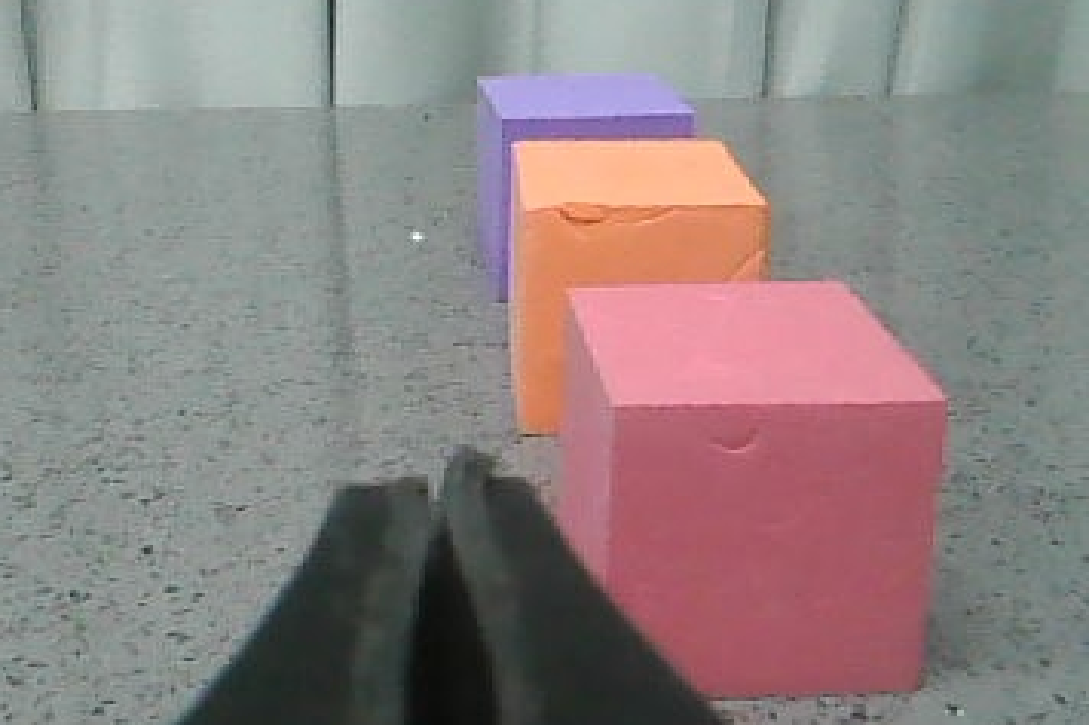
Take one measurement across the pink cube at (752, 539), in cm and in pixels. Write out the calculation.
True size ≈ 8.0 cm
Edges: (752, 286), (752, 695)
Apparent size = 695 − 286 = 409 px
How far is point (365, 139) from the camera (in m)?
0.67
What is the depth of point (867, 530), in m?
0.27
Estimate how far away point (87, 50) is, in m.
0.71
